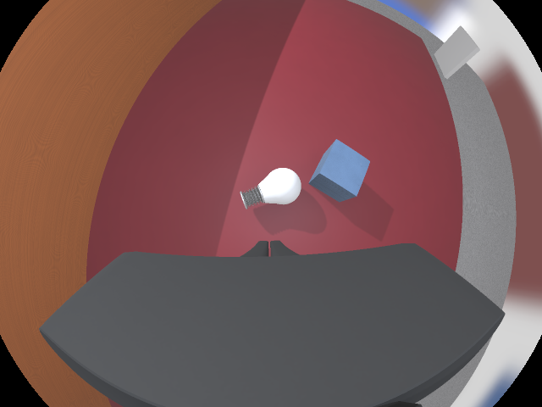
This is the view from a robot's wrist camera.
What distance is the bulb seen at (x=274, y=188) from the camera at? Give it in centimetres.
22.8 centimetres, roughly.

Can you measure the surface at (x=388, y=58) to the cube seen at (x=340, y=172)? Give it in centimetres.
Estimated: 45.1 centimetres.

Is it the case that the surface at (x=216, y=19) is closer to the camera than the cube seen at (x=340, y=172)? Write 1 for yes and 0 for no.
0

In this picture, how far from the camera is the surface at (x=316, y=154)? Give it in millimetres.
284 millimetres.

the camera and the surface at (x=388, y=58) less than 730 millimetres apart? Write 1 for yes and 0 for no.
1

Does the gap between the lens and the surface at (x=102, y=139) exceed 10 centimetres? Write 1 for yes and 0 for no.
1

